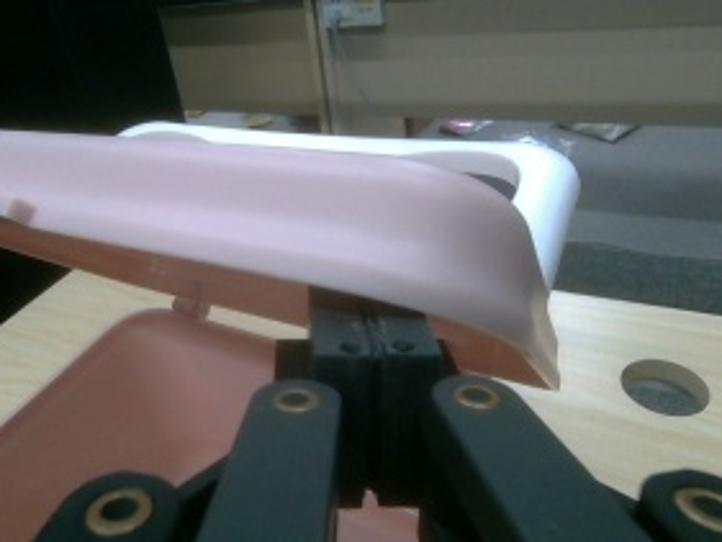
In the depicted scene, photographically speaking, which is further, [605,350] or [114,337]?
[605,350]

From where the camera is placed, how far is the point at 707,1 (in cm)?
122.8

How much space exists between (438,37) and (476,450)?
1563 mm

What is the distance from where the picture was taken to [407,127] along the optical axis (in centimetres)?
211.3

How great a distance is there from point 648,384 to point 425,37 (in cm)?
129.4

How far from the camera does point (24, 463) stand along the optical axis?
243mm

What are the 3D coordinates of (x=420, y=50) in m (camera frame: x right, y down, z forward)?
(0.155, -0.593, 1.519)

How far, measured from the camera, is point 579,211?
1.691m

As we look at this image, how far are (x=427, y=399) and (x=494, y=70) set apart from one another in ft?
5.040

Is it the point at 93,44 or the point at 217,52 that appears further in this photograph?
the point at 217,52

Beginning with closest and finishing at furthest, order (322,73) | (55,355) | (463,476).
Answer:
(463,476), (55,355), (322,73)

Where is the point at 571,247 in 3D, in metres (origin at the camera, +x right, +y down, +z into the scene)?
(0.556, -0.062, 1.556)

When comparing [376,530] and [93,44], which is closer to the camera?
[376,530]

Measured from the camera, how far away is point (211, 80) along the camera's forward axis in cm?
181.3

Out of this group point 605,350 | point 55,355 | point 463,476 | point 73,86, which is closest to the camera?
point 463,476

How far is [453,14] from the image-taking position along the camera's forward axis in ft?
4.699

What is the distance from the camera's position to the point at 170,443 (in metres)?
0.332

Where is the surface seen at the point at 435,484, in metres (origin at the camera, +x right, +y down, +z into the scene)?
(0.010, 0.028, 0.075)

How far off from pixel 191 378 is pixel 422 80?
4.639 feet

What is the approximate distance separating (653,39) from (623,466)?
1.254 metres

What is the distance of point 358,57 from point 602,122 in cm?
66.5

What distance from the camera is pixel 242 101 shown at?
1817 millimetres

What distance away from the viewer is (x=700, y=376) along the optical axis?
383 mm
